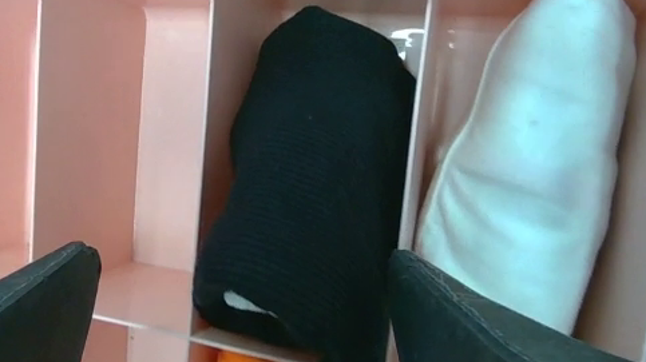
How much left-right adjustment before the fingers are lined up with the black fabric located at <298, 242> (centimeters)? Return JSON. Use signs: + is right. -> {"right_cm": 1.6}
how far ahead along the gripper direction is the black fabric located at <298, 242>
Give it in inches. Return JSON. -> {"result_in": 0.3}
